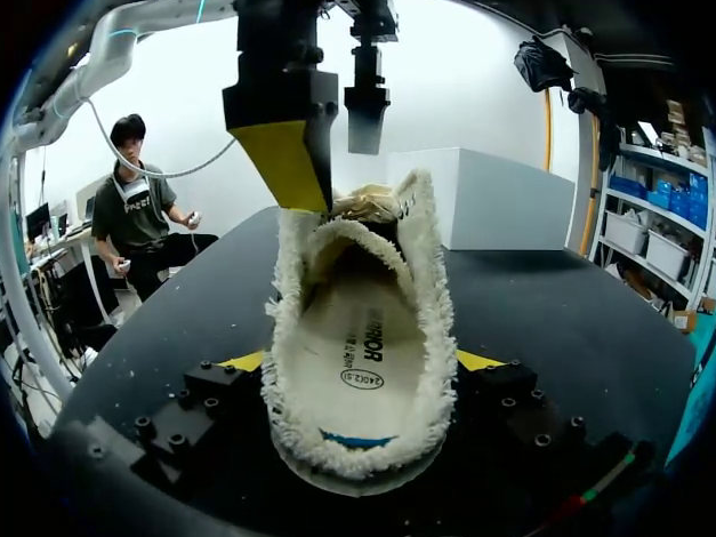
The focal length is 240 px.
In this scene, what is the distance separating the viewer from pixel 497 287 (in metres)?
0.219

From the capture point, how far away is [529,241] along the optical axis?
0.330 m

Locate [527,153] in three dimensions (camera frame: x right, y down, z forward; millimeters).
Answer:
(1236, -846, 1293)

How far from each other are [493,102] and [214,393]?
190.6 cm

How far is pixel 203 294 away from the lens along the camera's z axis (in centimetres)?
19.6

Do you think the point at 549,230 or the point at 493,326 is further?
the point at 549,230

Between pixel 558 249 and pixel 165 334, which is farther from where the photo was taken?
pixel 558 249

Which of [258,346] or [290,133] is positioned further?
[258,346]

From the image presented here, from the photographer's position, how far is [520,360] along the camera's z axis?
0.125 m

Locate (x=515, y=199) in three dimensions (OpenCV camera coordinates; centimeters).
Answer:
(23.6, -10.4, 29.4)

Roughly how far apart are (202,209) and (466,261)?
5.771ft

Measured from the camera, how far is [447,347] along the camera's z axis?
0.076 metres

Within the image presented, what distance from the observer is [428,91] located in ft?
3.912

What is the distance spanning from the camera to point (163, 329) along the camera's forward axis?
141 mm

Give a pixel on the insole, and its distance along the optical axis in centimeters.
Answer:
[362, 338], 11.7 centimeters

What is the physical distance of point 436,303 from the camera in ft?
0.290

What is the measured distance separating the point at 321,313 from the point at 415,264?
0.059 m

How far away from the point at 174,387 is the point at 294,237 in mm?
115
